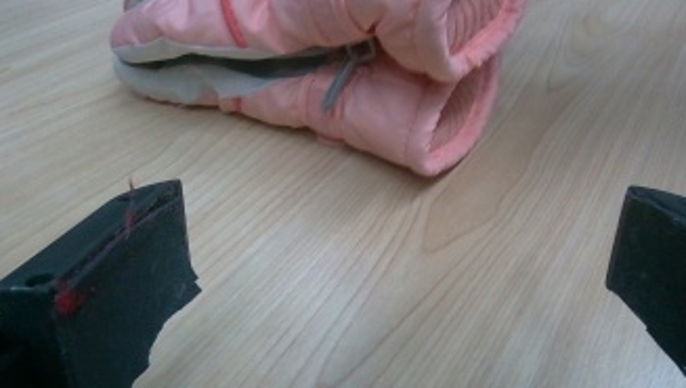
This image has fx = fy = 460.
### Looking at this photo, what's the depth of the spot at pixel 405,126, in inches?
The spot at pixel 405,126 sits about 6.7in away.

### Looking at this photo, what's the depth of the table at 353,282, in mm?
The depth is 150mm.

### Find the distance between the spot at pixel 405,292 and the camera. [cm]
About 14.6cm.

